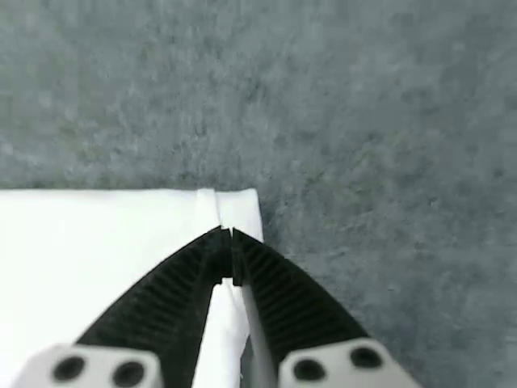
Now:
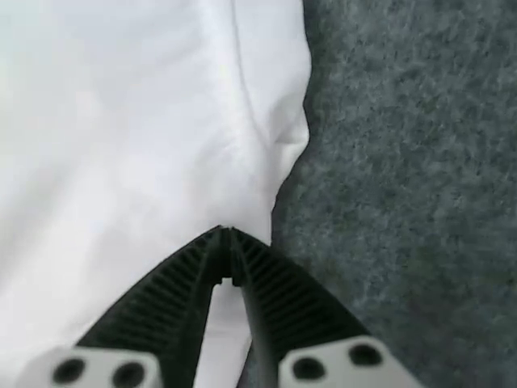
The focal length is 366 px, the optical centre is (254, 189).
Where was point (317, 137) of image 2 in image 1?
hidden
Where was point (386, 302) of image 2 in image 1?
out of view
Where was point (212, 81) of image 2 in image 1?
hidden
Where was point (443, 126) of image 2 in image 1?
[366, 288]
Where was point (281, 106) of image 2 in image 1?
hidden
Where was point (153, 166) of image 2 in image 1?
hidden
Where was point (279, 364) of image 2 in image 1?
on the gripper
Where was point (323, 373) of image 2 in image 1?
on the gripper
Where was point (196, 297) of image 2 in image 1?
on the gripper
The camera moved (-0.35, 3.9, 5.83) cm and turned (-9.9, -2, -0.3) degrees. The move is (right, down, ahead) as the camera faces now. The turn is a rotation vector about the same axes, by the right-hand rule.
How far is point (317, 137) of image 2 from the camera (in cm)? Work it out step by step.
Same point in image 1: hidden, so can't triangulate
Depth: about 12.6 cm
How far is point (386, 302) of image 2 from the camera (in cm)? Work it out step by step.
Same point in image 1: out of view, so can't triangulate
Depth: about 13.8 cm
